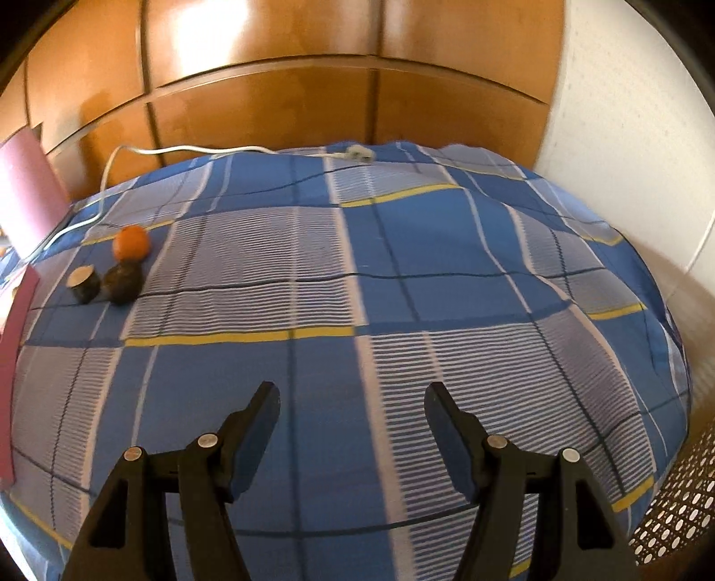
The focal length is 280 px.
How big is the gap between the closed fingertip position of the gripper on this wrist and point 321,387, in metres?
0.017

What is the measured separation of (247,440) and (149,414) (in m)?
0.088

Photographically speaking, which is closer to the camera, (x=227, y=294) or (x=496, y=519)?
(x=496, y=519)

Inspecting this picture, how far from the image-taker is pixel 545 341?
6.18 inches

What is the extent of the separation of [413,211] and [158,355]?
0.238 meters

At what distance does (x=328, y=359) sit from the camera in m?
0.146

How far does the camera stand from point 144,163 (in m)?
0.340

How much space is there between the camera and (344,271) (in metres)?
0.192

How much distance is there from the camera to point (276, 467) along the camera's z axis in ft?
0.345

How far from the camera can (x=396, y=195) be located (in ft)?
0.815

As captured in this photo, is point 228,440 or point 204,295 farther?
point 204,295

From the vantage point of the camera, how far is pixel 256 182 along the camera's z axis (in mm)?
282

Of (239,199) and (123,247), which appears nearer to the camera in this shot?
(123,247)

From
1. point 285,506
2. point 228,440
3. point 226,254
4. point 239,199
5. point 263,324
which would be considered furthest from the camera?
point 239,199

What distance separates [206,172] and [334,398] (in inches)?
13.81

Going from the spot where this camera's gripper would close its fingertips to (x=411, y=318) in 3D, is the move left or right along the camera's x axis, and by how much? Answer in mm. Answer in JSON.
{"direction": "right", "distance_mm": 36}

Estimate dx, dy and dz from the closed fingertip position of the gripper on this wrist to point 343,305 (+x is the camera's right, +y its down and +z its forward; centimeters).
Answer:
(-0.6, -4.1, 4.2)

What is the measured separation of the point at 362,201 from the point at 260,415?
22.6cm

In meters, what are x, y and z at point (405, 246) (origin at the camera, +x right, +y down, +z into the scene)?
(0.044, -0.054, 0.217)

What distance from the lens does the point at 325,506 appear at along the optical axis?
9.4cm

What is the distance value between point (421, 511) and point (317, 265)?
0.167 meters

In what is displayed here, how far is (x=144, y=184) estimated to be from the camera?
31.0cm

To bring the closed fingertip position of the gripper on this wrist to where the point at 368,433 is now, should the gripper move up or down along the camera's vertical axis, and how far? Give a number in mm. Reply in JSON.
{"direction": "down", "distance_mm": 20}

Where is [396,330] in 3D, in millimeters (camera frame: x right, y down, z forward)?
(26, 11, 160)

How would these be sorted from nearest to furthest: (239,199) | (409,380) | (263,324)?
(409,380) → (263,324) → (239,199)

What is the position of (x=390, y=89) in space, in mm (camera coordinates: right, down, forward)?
(62, -362, 333)

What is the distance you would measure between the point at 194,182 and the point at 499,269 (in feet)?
1.234
